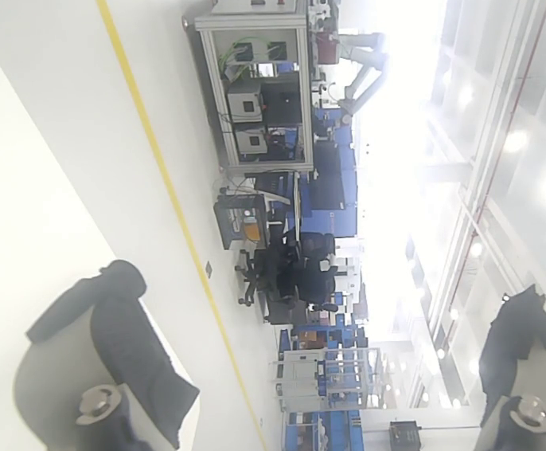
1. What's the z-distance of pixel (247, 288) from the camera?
It's roughly 432.4 cm from the lens.
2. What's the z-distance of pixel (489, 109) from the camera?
It's roughly 491.4 cm from the lens.
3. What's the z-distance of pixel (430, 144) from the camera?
It's roughly 593.1 cm from the lens.
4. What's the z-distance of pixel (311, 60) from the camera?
It's roughly 335.0 cm from the lens.
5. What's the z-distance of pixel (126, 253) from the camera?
It's roughly 196.9 cm from the lens.
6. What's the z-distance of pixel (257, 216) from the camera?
It's roughly 360.4 cm from the lens.
